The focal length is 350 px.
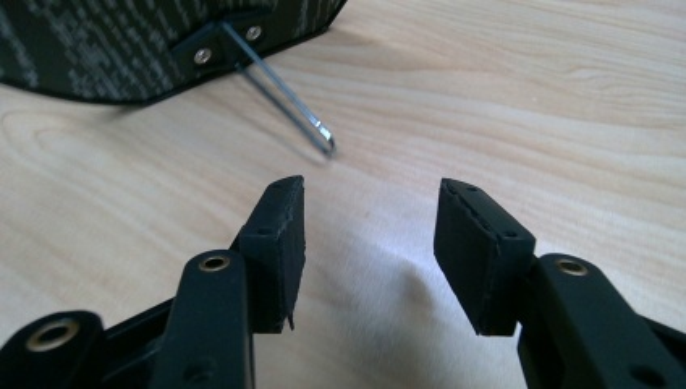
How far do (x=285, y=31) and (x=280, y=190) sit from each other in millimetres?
116

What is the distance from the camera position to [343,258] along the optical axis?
12.2cm

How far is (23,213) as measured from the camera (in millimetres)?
130

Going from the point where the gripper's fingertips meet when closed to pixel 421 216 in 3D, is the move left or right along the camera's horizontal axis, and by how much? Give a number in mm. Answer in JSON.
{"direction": "right", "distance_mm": 21}

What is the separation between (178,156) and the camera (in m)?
0.14

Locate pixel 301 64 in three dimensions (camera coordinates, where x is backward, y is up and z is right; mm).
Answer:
(-176, 65, -20)

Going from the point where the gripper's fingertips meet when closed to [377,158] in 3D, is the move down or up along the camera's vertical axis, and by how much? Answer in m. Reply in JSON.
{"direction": "up", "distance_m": 0.022}

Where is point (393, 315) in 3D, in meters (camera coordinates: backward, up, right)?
(-0.112, -0.039, 0.016)

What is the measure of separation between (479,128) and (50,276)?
0.17 meters

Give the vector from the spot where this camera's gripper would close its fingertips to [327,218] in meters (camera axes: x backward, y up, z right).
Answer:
(-0.018, -0.002, -0.014)

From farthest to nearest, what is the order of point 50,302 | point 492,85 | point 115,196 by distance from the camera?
point 492,85
point 115,196
point 50,302

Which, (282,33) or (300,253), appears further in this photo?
(282,33)

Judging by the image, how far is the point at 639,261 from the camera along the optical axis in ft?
0.40

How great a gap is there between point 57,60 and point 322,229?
0.11 meters

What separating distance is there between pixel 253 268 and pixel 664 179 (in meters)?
0.17

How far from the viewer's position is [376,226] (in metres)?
0.13

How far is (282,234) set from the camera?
7.2 cm

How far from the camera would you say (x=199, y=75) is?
16.4 cm

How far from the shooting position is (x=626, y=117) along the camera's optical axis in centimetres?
16.0

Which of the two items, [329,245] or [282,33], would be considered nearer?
[329,245]

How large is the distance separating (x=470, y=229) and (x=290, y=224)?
0.134 ft

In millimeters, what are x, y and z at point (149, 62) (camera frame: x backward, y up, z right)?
(-144, 54, -79)

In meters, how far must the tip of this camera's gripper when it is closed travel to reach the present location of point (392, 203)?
0.02

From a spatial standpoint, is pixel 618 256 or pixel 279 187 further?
pixel 618 256

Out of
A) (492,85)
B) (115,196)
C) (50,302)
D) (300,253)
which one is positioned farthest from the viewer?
(492,85)

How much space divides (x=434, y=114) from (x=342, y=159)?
49mm

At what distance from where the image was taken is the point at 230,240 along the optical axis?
0.411ft
